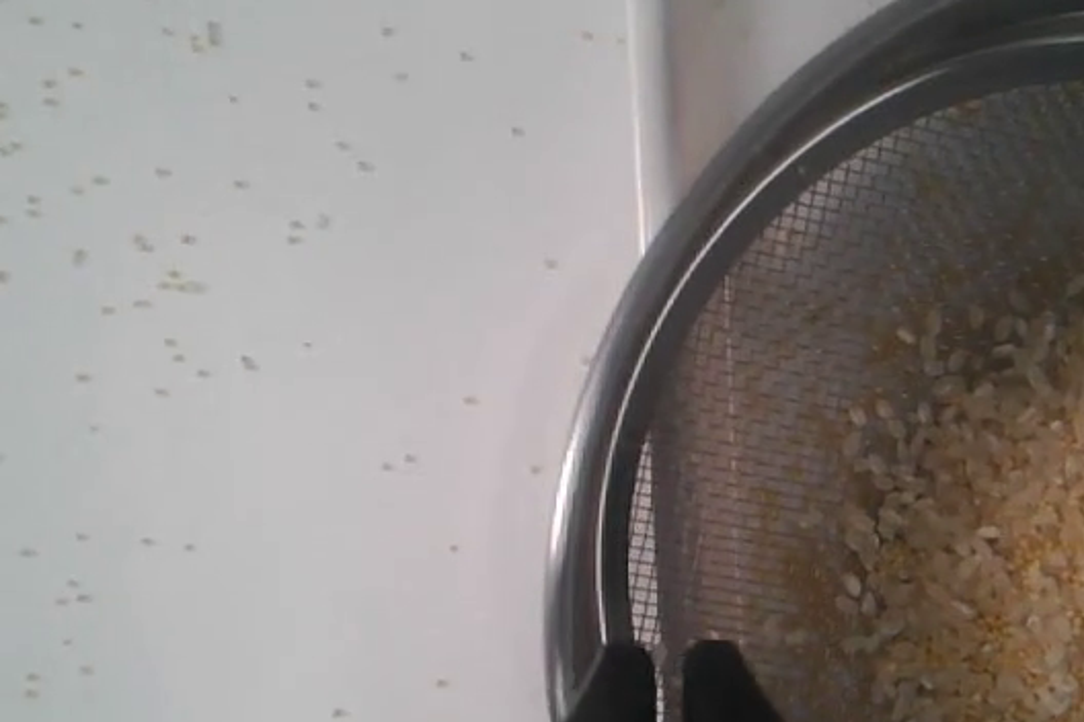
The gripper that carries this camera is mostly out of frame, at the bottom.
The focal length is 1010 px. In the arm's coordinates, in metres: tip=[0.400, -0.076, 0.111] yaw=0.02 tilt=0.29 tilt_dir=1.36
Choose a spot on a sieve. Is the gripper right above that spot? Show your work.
Sieve: at (955, 158)
Spot straight below the gripper: (635, 578)
Error right in the image ≈ 0.062 m
Error up in the image ≈ 0.081 m
Image right, in the arm's axes = (cos(yaw), sin(yaw)) = (cos(0.02), sin(0.02)) = (1.000, 0.020)
Image up, in the arm's axes = (-sin(yaw), cos(yaw)) = (-0.020, 1.000)
Move = error right · image right + error up · image up = 0.062 · (1.000, 0.020) + 0.081 · (-0.020, 1.000) = (0.060, 0.082) m
Target = tip + move = (0.400, -0.076) + (0.060, 0.082) = (0.460, 0.006) m
Distance to move = √(0.060² + 0.082²) = 0.102 m
Lined up (within 0.02 m)? 0.102 ≥ 0.02, so no
